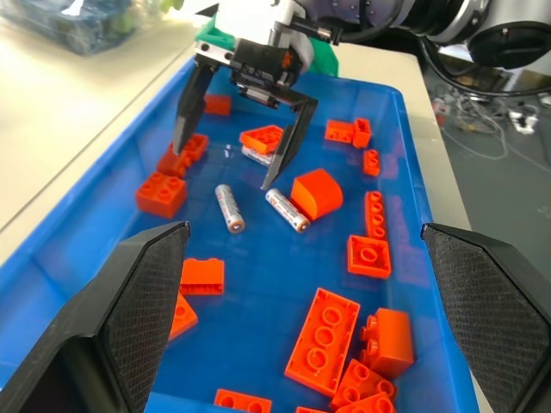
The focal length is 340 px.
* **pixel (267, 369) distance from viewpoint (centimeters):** 19.9
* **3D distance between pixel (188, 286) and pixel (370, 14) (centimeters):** 25.3
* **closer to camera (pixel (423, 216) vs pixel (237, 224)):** pixel (423, 216)
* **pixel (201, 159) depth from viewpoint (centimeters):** 33.1
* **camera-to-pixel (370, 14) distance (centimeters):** 27.0
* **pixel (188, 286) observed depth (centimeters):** 22.3
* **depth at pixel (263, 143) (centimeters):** 31.8
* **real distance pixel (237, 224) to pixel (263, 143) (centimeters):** 9.3
